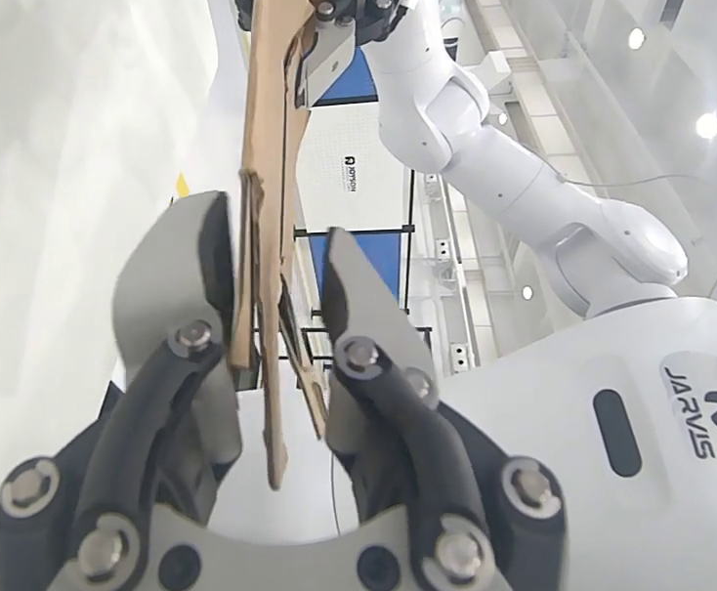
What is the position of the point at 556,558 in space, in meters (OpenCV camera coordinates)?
(0.026, 0.035, 0.070)

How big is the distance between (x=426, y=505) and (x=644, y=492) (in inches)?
15.68

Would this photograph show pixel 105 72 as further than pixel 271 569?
Yes

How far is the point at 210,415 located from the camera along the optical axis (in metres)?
0.086

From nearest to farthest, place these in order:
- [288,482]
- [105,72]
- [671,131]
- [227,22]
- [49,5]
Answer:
[49,5] < [105,72] < [288,482] < [227,22] < [671,131]

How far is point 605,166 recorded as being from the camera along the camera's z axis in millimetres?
5175

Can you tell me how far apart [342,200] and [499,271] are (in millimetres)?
2549

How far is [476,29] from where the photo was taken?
6.108 m

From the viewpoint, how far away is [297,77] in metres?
0.209

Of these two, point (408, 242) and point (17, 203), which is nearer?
point (17, 203)

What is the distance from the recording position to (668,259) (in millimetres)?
557

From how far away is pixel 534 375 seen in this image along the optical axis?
18.93 inches

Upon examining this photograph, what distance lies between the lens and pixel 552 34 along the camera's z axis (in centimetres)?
562.5

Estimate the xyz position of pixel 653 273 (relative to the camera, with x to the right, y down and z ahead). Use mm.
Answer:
(323, -26, 556)

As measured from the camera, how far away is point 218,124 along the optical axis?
2388 mm

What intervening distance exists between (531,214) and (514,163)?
2.65 inches

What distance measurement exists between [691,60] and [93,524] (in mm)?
5427

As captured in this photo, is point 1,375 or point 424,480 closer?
point 424,480

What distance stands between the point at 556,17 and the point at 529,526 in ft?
22.061

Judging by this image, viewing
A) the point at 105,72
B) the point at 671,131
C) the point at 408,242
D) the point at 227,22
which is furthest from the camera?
the point at 671,131

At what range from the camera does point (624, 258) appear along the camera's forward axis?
56.3 centimetres

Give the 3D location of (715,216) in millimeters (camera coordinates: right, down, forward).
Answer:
(3045, -680, 4276)

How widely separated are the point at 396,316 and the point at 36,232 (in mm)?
261
